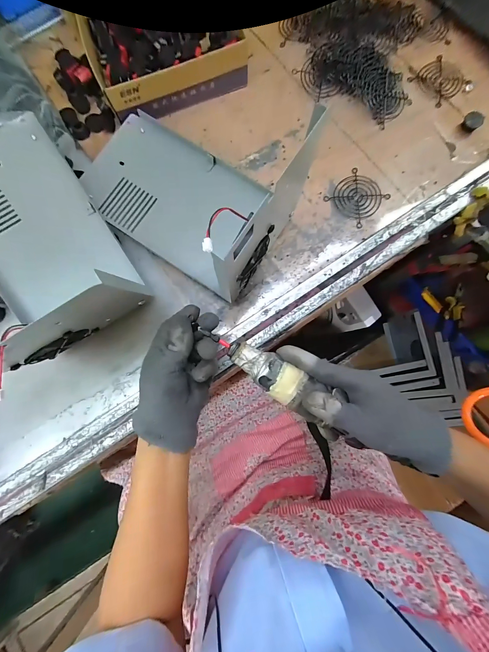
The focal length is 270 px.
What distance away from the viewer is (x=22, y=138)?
13.03 inches

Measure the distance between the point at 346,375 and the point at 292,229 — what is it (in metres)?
0.22

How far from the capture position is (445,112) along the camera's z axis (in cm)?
38.7

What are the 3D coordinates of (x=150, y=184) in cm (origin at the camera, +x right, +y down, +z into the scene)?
(-13.1, -19.5, 37.3)

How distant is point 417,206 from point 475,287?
0.42m

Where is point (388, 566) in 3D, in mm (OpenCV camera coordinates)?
(91, 153, 171)

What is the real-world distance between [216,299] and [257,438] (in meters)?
0.21

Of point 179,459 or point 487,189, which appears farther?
point 487,189

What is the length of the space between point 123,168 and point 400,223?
1.269 feet

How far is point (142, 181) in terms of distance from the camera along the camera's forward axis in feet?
1.22

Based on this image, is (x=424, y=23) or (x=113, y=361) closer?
(x=113, y=361)

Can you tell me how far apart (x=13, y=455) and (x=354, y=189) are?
1.910 ft

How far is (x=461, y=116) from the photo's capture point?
38.0 cm

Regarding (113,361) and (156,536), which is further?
(113,361)

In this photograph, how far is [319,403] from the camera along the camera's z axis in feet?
0.78

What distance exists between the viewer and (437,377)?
0.63m

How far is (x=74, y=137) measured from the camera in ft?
1.33

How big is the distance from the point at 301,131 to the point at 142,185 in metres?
0.25

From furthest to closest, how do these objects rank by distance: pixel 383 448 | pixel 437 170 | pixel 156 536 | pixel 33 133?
pixel 437 170 → pixel 33 133 → pixel 156 536 → pixel 383 448

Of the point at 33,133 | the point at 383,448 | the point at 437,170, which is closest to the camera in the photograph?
the point at 383,448

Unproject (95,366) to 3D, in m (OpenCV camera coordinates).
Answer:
(-0.201, 0.054, 0.362)

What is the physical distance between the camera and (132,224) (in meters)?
0.36

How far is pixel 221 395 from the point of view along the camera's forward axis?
0.44m
